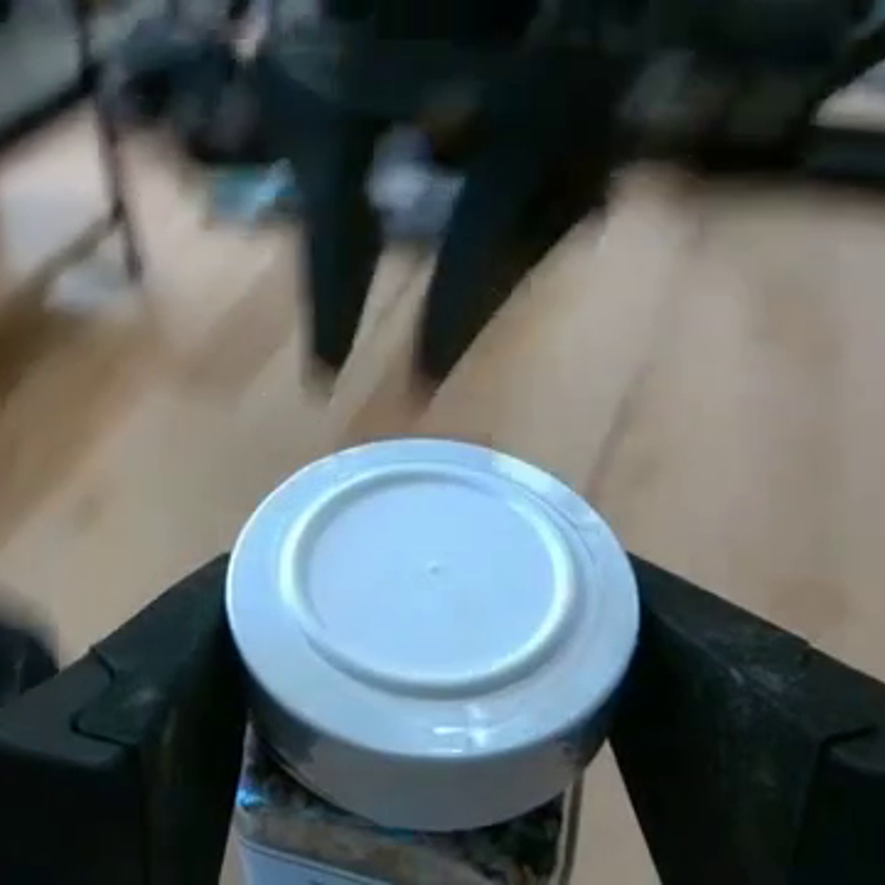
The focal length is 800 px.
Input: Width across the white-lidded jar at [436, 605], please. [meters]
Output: 0.042 m
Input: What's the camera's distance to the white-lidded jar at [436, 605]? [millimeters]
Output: 85 mm
